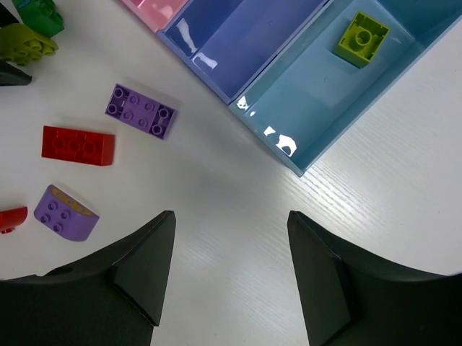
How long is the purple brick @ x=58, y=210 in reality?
59 millimeters
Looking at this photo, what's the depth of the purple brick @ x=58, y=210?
284 millimeters
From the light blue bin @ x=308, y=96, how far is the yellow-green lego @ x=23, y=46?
272 millimeters
